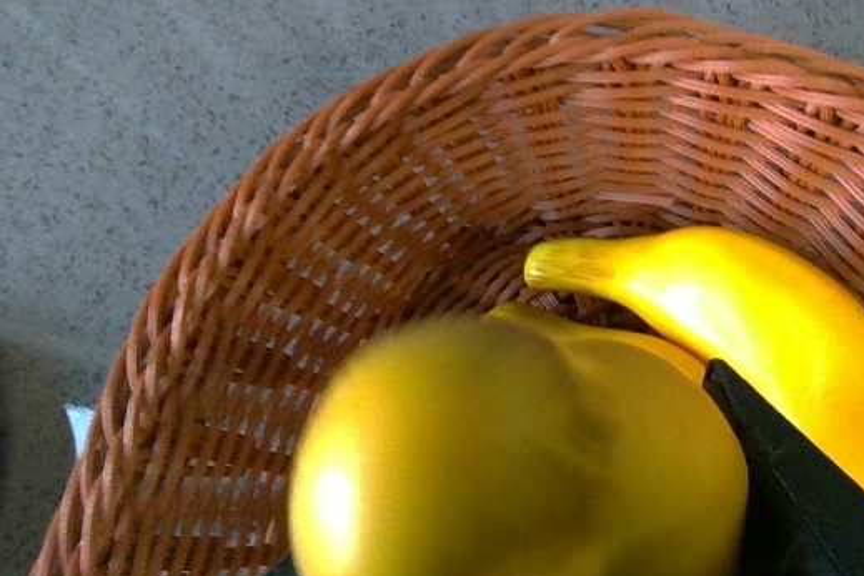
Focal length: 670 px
Question: quick check: the large banana at (738, 300) left or right of the tool tip
Reply in plain English.
Answer: The lateral correction needed for the large banana at (738, 300) is to the right.

Question: How far in front of the end effector tip, along its axis, is the large banana at (738, 300)? Reply in plain English.
Answer: Moving straight along its axis, the tool tip reaches the level of the large banana at (738, 300) after 56 mm.

Question: In gripper-forward terms, how far away is the apple basket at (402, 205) from the tips? Reply in plain English.
Answer: The axial distance from the jaws to the apple basket is 96 mm.

